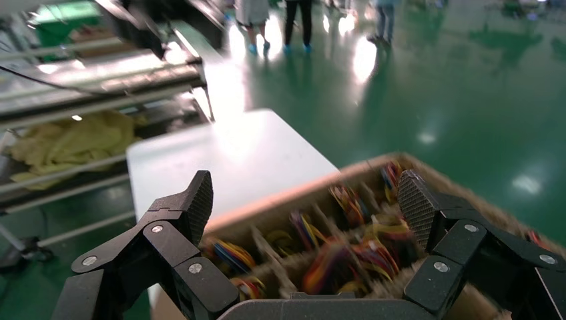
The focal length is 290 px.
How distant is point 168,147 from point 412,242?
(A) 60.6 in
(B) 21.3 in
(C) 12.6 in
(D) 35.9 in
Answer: D
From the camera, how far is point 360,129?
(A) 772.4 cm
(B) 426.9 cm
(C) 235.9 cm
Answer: C
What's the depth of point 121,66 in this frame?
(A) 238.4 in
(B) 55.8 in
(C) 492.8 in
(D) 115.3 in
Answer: B
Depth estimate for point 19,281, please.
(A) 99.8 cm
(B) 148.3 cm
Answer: B
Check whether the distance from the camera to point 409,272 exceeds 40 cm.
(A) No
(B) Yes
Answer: A
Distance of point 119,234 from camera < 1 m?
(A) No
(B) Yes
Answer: A
